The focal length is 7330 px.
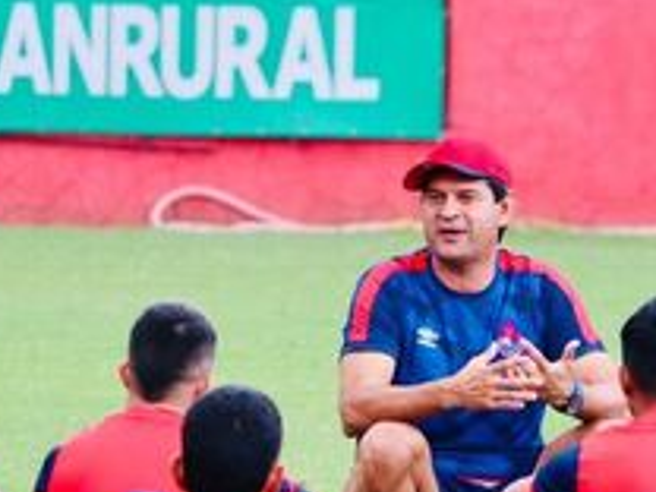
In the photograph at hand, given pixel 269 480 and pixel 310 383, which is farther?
pixel 310 383

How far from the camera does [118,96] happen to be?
2139 inches

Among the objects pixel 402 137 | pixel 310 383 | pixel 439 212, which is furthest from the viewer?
pixel 402 137

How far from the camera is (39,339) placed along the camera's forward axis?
3718cm

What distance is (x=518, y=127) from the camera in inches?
2125

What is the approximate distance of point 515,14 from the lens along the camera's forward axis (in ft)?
177

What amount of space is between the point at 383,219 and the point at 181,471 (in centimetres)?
3891

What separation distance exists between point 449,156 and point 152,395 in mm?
3090

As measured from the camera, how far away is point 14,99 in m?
54.5

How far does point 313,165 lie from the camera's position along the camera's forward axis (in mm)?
54142

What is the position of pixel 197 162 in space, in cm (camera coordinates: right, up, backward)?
(-97, 62, -5444)

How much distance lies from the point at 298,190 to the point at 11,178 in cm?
218

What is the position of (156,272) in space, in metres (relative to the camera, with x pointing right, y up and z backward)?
(-1.06, -0.17, -45.37)

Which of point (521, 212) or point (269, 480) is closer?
point (269, 480)

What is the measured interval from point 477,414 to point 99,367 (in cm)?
1420

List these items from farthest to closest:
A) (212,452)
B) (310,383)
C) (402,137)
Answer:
(402,137)
(310,383)
(212,452)

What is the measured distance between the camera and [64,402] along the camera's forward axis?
32.2 meters

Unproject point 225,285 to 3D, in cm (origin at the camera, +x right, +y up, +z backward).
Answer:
(-61, -23, -4361)

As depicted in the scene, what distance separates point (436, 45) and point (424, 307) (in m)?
32.9

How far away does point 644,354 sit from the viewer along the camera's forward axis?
55.8 ft

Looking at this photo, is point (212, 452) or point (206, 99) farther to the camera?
point (206, 99)

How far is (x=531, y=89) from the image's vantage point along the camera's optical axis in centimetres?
5393

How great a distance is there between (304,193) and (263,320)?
48.6 ft
